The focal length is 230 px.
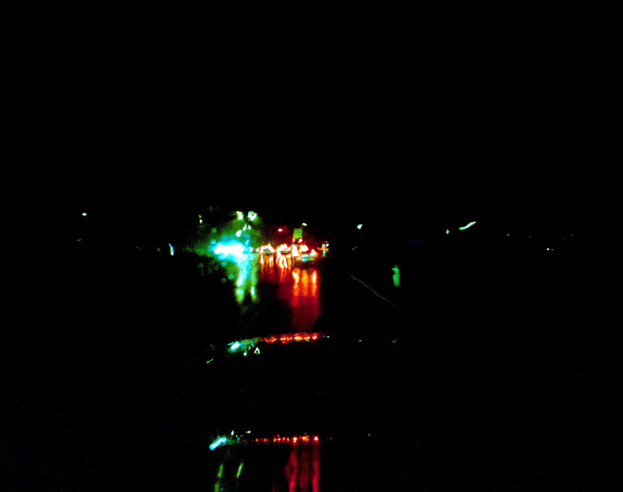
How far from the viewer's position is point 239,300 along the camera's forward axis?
254 inches

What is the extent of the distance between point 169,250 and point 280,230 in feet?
94.5

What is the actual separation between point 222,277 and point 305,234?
187 feet

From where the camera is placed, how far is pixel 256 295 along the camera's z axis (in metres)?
7.04

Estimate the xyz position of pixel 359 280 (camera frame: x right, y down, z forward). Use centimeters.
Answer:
(182, 149, 981)

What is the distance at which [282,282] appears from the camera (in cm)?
967

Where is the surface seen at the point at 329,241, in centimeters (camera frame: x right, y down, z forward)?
(398, -90, 7009)

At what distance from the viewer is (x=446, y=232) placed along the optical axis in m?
9.85

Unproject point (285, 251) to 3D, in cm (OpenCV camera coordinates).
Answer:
(-537, 113, 4168)

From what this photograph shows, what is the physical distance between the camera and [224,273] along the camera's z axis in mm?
12702

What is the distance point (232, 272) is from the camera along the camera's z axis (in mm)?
13385

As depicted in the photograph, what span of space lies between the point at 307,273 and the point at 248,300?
10221mm

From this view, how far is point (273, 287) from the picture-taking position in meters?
8.47

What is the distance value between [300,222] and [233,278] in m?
57.4

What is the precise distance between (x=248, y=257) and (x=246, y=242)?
13.7ft

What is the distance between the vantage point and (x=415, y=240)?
1304 cm

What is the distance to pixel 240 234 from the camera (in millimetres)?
60196
